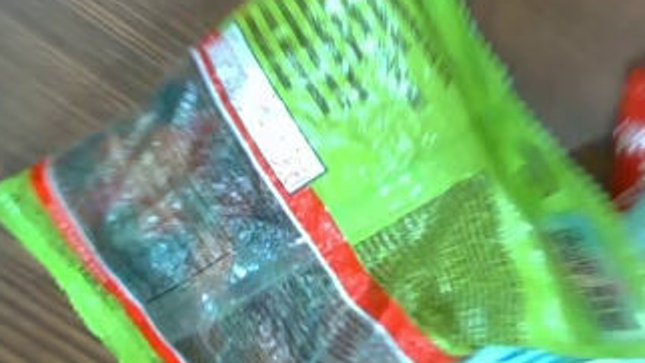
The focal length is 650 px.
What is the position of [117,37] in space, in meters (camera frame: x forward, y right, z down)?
(0.200, -0.066, -0.046)

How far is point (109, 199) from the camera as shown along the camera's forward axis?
20.8cm

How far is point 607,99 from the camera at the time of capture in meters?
0.21

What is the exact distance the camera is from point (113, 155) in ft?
0.69

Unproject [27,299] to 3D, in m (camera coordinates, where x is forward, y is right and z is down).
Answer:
(0.230, -0.111, 0.045)

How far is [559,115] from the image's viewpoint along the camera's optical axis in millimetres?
214

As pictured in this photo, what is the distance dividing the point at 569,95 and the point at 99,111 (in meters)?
0.15

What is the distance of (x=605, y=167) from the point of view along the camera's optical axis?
220 mm

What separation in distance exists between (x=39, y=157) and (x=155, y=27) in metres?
0.06

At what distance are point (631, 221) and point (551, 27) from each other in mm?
63

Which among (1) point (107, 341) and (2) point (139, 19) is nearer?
(2) point (139, 19)

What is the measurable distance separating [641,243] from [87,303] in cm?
17.5

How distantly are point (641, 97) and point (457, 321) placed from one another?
0.287 feet

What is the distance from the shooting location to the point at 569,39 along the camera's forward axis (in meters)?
0.21

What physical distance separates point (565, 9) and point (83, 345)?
0.659ft

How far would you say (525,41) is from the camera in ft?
0.68

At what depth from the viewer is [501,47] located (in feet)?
0.68

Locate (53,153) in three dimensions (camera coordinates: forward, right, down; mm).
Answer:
(212, -92, -10)

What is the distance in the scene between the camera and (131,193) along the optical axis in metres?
0.21
